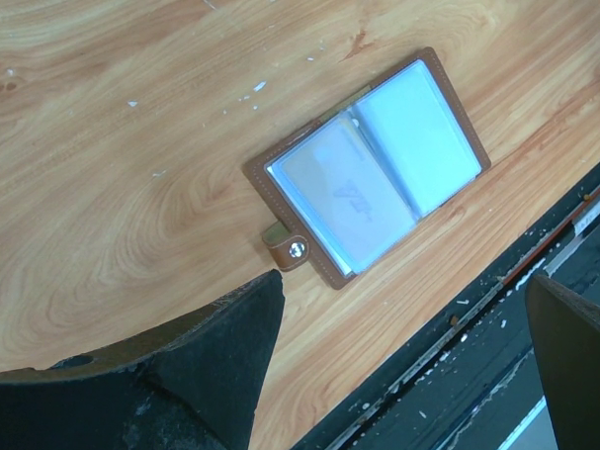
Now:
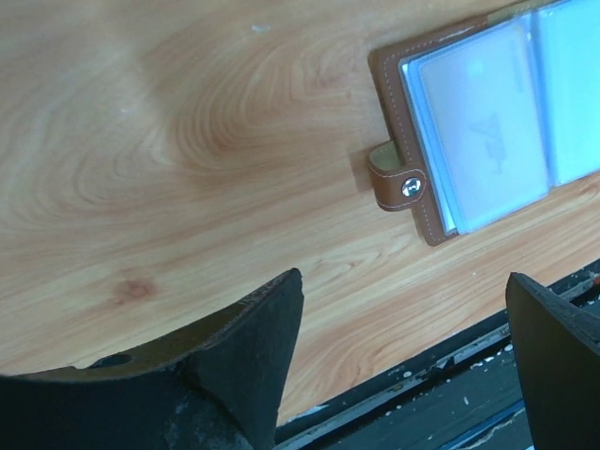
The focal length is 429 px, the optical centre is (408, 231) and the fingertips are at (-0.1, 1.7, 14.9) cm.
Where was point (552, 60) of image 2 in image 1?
[379, 132]
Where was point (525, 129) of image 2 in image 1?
[378, 183]
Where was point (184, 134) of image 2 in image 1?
[121, 259]
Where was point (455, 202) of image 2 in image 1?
[343, 251]
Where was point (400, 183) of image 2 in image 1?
[287, 249]
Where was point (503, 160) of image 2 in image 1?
[370, 210]
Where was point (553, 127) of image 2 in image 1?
[400, 176]
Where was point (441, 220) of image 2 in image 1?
[337, 267]
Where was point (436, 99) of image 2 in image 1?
[300, 183]
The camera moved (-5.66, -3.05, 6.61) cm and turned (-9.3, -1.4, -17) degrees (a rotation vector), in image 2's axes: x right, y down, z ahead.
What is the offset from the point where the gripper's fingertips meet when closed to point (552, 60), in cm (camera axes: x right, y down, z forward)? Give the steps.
In image 1: (379, 132)
Lens distortion: small
Without the rotation = (379, 132) rotated by (9.3, 1.4, 17) degrees = (431, 53)
Disparity in x = 431 - 552 = -121 px
Pixels from centre = 431 - 408 = 23 px
Depth = (focal length × move right - pixels from centre × move ahead) / disparity = (429 × (-5.66) - 23 × 6.61) / (-121) = (-2428.14 - 152.03) / (-121) = -2580.17 / (-121) = 21.3 cm
Right of the camera = (x - centre x) × depth / focal length = (552 - 408) × 21.3 / 429 = 7.1 cm
Down from the camera = (y - centre y) × depth / focal length = (60 - 231) × 21.3 / 429 = -8.5 cm
Offset = (right, down, depth) - fingertips = (7.1, -8.5, 21.3) - (-0.1, 1.7, 14.9) = (7.2, -10.2, 6.4) cm
Between the fingers? no
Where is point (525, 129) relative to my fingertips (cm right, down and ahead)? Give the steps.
In image 1: (378, 183)
Lens distortion: small
Without the rotation = (378, 183) rotated by (9.3, 1.4, 17) degrees = (414, 106)
Disparity in x = 414 - 525 = -111 px
Pixels from centre = 414 - 408 = 6 px
Depth = (focal length × move right - pixels from centre × move ahead) / disparity = (429 × (-5.66) - 6 × 6.61) / (-111) = (-2428.14 - 39.66) / (-111) = -2467.8 / (-111) = 22.2 cm
Right of the camera = (x - centre x) × depth / focal length = (525 - 408) × 22.2 / 429 = 6.1 cm
Down from the camera = (y - centre y) × depth / focal length = (129 - 231) × 22.2 / 429 = -5.3 cm
Offset = (right, down, depth) - fingertips = (6.1, -5.3, 22.2) - (-0.1, 1.7, 14.9) = (6.2, -7.0, 7.3) cm
Between the fingers? no
